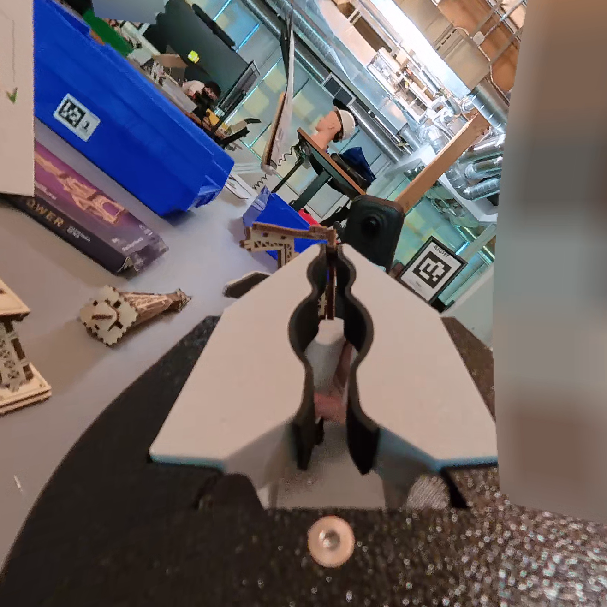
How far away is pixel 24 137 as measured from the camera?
10.19 inches

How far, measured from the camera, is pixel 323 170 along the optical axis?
319.7 centimetres

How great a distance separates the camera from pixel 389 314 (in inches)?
3.80

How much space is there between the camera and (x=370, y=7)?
3.922 meters

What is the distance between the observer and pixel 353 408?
2.88 inches

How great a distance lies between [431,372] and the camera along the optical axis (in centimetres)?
7.9

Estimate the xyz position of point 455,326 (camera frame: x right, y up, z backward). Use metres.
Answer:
(0.039, -0.005, -0.091)

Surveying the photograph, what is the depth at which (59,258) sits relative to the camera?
262 mm

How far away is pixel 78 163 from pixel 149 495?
45.2 centimetres

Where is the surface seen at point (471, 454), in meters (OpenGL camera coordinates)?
(0.030, -0.026, -0.064)

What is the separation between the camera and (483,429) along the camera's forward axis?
6.8cm

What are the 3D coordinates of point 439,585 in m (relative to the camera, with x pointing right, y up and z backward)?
(0.017, -0.035, -0.047)

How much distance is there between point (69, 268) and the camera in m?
0.263
